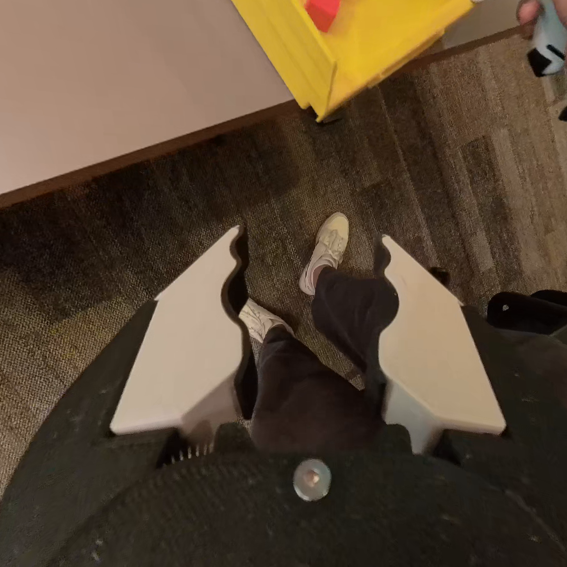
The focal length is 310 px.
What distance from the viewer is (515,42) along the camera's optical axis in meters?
1.095

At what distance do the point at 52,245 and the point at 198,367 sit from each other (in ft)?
3.274

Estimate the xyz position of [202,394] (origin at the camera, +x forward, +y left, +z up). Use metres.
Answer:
(0.071, 0.016, -0.023)

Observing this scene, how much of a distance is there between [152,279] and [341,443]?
77.6 centimetres

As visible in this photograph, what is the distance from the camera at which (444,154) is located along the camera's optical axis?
43.21 inches

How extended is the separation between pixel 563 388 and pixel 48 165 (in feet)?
1.412

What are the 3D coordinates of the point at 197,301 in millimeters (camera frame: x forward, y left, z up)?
(96, 25, -5)

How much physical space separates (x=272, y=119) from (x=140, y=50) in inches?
30.67

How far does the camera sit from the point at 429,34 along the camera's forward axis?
0.810 feet

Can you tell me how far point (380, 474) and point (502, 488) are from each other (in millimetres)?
21

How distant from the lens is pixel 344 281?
2.482 feet

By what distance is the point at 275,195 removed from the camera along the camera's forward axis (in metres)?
0.990

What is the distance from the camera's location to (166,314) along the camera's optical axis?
9.2 centimetres

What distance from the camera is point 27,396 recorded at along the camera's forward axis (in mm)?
925

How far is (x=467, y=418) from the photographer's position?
6.1cm

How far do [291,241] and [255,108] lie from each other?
749 mm

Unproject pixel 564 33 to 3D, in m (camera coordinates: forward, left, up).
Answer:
(0.214, -0.223, 0.199)

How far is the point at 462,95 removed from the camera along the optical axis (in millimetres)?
1079
